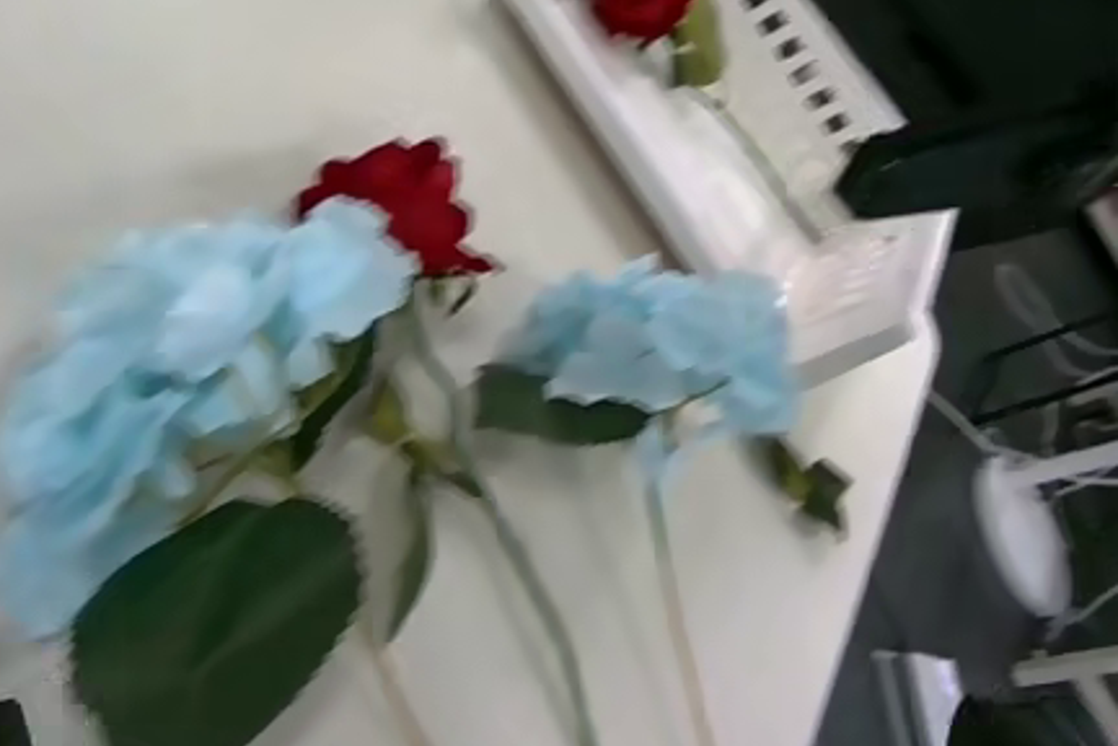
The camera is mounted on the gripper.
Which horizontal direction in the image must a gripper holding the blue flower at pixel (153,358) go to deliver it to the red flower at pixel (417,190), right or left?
right
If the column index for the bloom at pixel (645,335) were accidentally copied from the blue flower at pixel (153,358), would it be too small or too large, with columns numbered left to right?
too small
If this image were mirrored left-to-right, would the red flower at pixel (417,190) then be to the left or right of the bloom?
right
